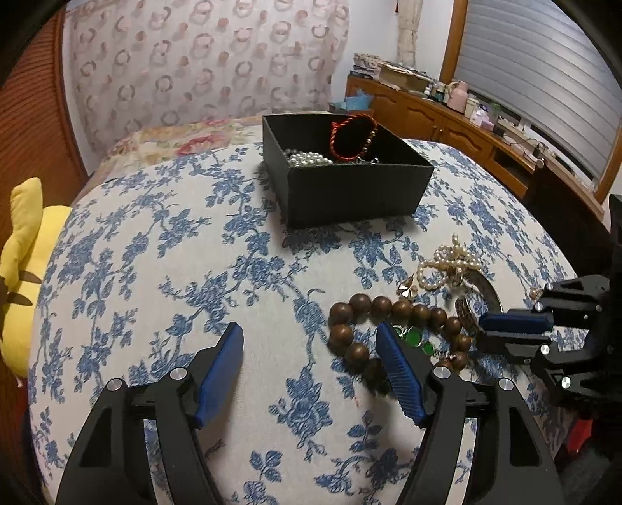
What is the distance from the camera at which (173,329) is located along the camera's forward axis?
12.7 centimetres

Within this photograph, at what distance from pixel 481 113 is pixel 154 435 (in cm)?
175.2

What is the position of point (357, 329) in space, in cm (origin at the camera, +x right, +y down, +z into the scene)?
(2.8, 4.0, 14.1)

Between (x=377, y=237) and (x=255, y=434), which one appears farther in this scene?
(x=377, y=237)

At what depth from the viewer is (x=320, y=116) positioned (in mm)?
231

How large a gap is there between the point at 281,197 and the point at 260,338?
0.360ft

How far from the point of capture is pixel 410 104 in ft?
4.226

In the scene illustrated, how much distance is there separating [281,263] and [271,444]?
0.382 ft

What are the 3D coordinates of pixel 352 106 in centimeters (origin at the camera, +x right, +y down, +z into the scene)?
(32.3, -124.5, 157.1)

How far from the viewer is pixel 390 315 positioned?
5.72 inches

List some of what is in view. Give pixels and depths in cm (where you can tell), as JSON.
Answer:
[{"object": "black box", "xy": [350, 186], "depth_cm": 16.8}, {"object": "red cord bracelet", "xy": [352, 140]}]

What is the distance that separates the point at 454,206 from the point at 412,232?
9.6cm

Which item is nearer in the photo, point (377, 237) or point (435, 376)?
point (435, 376)

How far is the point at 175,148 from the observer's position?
887mm

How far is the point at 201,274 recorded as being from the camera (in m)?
0.154

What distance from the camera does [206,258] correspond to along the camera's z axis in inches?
6.42

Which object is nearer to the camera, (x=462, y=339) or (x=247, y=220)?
(x=462, y=339)

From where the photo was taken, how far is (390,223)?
206 millimetres
